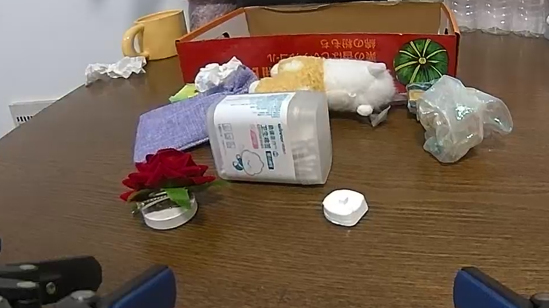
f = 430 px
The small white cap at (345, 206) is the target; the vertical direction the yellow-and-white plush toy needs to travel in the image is down.
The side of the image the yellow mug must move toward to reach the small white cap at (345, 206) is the right.
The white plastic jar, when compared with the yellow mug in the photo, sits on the right.
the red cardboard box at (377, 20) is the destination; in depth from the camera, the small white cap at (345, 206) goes farther
